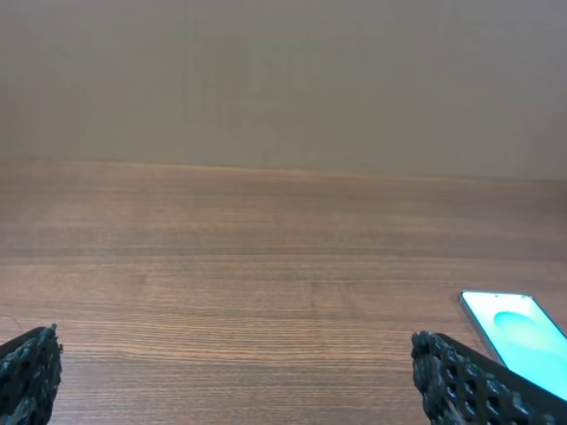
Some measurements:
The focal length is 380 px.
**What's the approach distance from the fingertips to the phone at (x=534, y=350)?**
6.3 in

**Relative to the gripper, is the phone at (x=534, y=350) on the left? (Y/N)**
N

